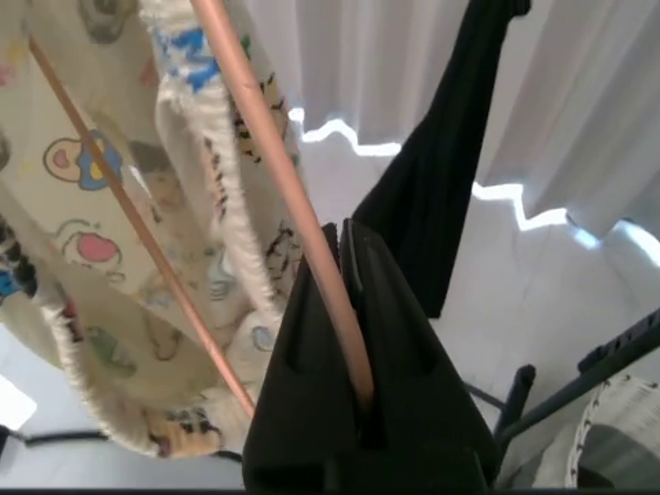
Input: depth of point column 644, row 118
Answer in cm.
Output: It's 107.2 centimetres away.
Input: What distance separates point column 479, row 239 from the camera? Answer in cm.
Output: The camera is 136.1 centimetres from point column 479, row 239.
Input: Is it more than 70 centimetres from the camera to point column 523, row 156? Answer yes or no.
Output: yes
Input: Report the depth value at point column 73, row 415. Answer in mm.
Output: It's about 1062 millimetres away.
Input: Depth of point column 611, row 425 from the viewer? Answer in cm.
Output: It's about 77.8 centimetres away.
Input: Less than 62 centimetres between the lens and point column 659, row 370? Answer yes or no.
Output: no
